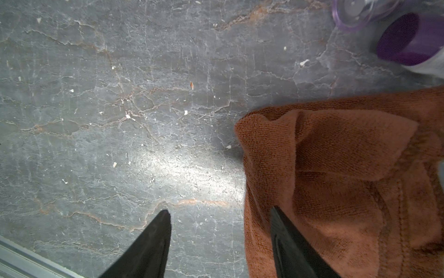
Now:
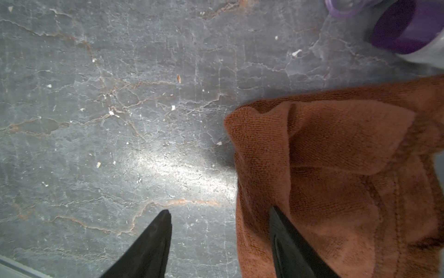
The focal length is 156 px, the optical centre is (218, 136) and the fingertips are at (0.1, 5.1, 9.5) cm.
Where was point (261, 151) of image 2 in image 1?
[269, 156]
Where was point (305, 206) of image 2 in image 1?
[311, 208]
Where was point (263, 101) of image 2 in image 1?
[272, 108]
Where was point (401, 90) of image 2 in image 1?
[405, 100]
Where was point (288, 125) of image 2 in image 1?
[296, 132]
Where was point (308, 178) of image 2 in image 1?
[314, 182]
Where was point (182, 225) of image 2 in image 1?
[192, 224]
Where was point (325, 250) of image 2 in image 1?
[331, 251]
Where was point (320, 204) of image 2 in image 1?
[325, 207]
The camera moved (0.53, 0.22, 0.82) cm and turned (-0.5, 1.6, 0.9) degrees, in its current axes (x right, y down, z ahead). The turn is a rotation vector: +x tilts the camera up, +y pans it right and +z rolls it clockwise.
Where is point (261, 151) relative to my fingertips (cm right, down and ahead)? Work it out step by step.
Same point in image 1: (269, 156)
Lens distortion: small
Corrected for the turn = (269, 156) rotated by (0.5, -1.6, -0.9) degrees = (264, 154)
Parallax in x = 264 - 261 = 3 px, too small to triangulate
Depth ≈ 9.9 cm
Right of the camera = (x - centre x) × depth / focal length = (261 - 218) × 9.9 / 156 = 2.7 cm
Down from the camera = (y - centre y) × depth / focal length = (151 - 136) × 9.9 / 156 = 1.0 cm
Offset = (right, down, depth) - fingertips = (2.7, 1.0, 9.9) - (0.1, 5.1, 9.5) = (2.6, -4.1, 0.4) cm
Would closing now pinch that exact spot? no
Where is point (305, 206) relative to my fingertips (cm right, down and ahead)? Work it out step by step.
Same point in image 1: (311, 208)
Lens distortion: small
Corrected for the turn = (311, 208) rotated by (0.5, -1.6, -0.9) degrees = (306, 204)
Parallax in y = 204 - 206 = -2 px, too small to triangulate
Depth ≈ 11.1 cm
Right of the camera ≈ 6.2 cm
Down from the camera ≈ 4.7 cm
Offset = (right, down, depth) - fingertips = (6.2, 4.7, 11.1) - (0.1, 5.1, 9.5) = (6.1, -0.4, 1.6) cm
Would closing now pinch that exact spot? no
